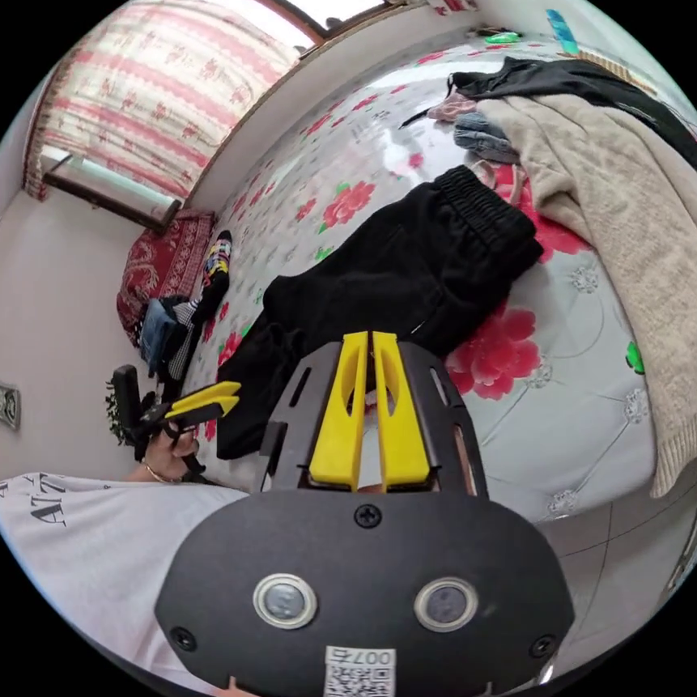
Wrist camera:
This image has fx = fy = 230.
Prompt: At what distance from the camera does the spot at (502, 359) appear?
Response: Around 20.3 cm

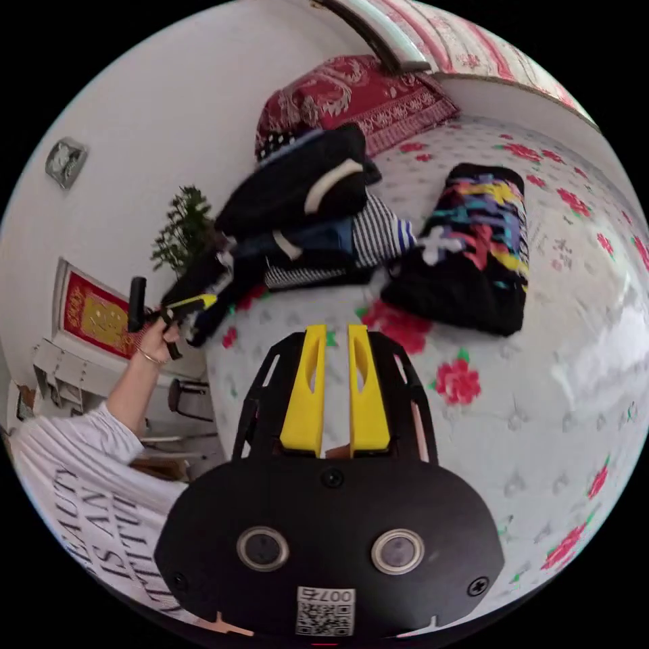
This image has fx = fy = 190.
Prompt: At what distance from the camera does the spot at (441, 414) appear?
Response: Around 21.0 cm

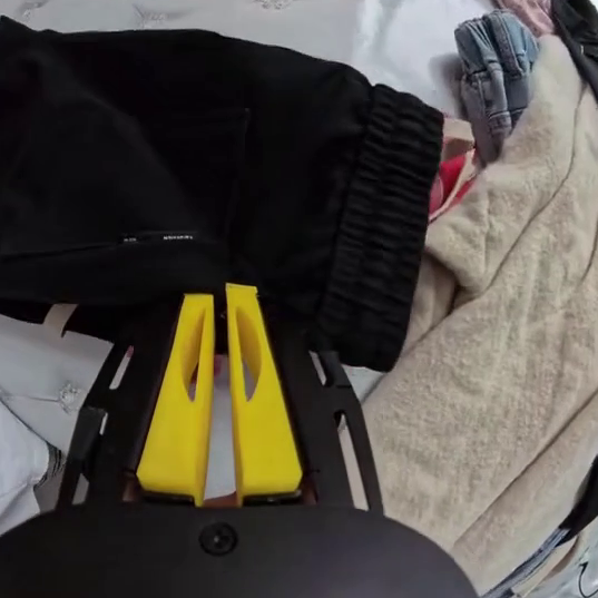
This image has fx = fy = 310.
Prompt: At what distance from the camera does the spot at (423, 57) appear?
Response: Around 23.9 cm

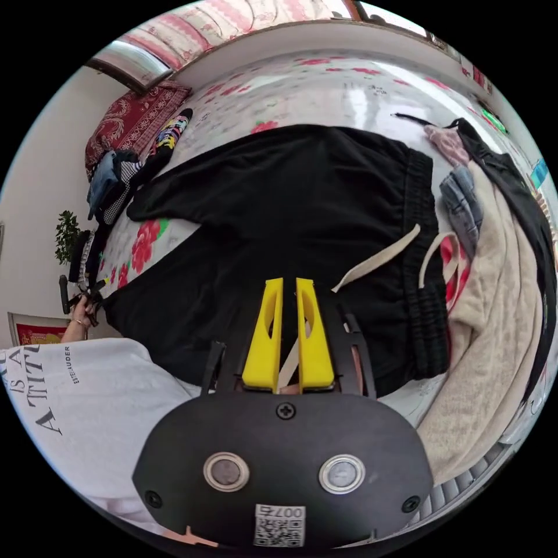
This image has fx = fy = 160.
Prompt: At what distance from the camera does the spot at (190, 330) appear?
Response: Around 28.6 cm

